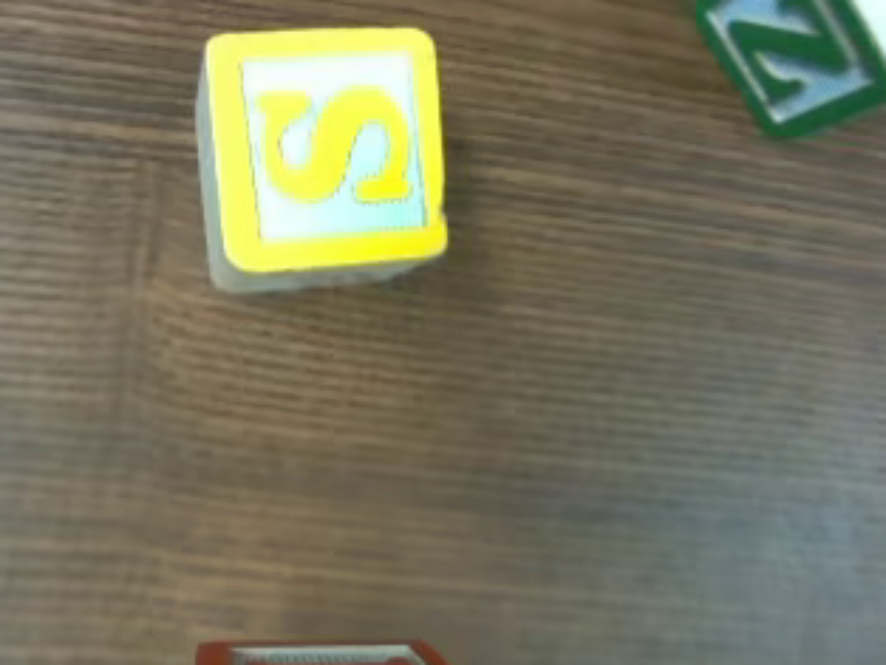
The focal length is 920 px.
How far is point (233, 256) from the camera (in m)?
0.122
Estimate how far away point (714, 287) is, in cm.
16.5
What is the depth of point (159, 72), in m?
0.144
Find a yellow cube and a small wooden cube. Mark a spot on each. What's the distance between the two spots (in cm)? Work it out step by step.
Yellow cube: pixel (318, 97), depth: about 12.1 cm
Small wooden cube: pixel (833, 26), depth: about 13.4 cm
Offset in the image plane: about 7.7 cm
Depth offset = 13.4 - 12.1 = 1.3 cm
Straight-line distance = sqrt(offset in the image plane^2 + depth offset^2) = sqrt(7.7^2 + 1.3^2) = 7.8 cm
